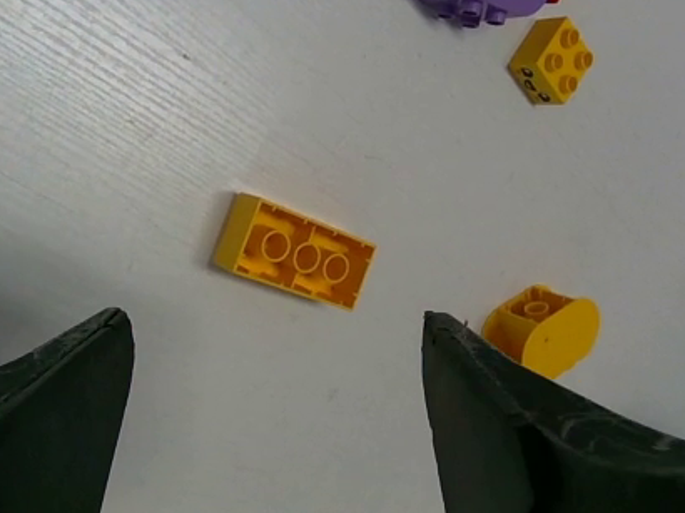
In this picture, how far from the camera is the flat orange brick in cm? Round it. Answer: about 27 cm
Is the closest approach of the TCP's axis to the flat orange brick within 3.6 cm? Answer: no
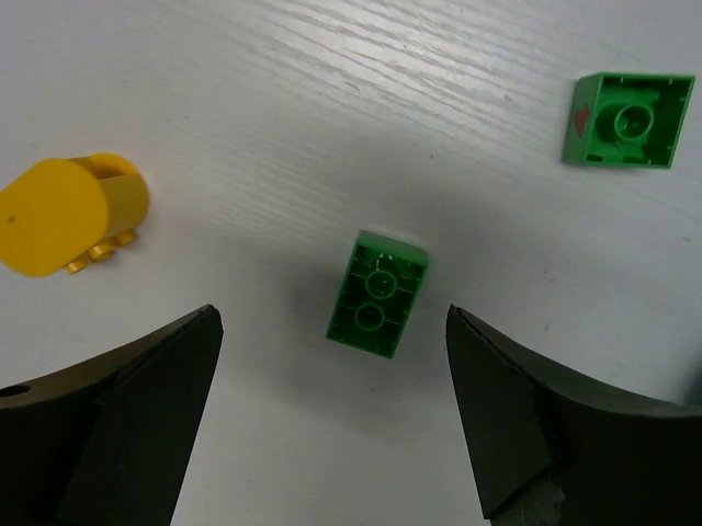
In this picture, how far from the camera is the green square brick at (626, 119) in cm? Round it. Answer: about 16 cm
